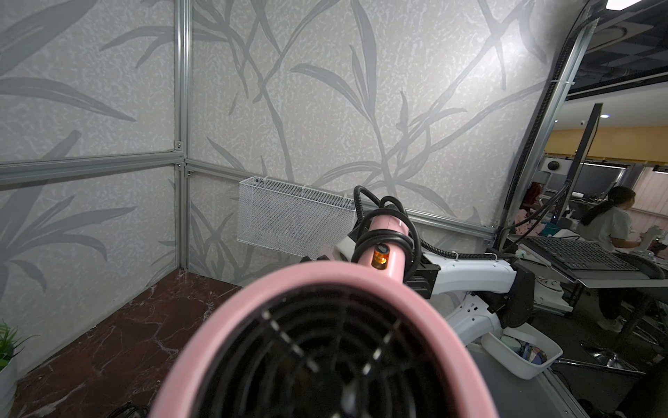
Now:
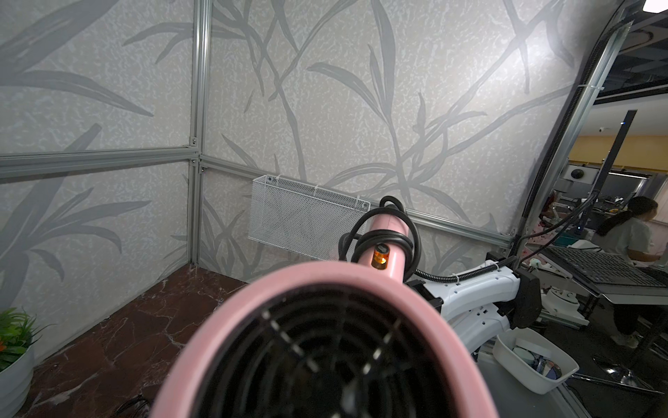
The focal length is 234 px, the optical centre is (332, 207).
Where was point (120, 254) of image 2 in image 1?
[105, 261]
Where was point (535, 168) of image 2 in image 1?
[515, 162]
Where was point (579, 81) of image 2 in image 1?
[552, 77]
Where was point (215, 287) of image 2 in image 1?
[206, 291]
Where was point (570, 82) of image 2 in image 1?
[544, 78]
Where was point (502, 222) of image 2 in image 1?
[485, 215]
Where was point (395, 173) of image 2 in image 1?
[380, 170]
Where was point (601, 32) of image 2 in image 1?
[570, 29]
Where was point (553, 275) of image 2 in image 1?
[535, 264]
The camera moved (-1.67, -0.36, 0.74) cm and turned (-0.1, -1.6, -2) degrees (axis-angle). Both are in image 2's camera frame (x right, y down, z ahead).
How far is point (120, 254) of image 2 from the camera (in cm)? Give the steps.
In image 1: (105, 261)
Lens distortion: small
With the camera's turn undone = (105, 261) rotated by (0.1, 1.6, 2) degrees = (116, 252)
Parallax in x = 116 - 120 = -4 px, too small to triangulate
Depth by eye ≈ 63.2 cm
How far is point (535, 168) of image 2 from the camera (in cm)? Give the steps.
In image 1: (515, 162)
Lens distortion: small
With the camera's turn undone = (515, 162) rotated by (0.1, 1.6, 2) degrees = (527, 167)
Parallax in x = 527 - 535 = -8 px, too small to triangulate
Depth by eye ≈ 63.9 cm
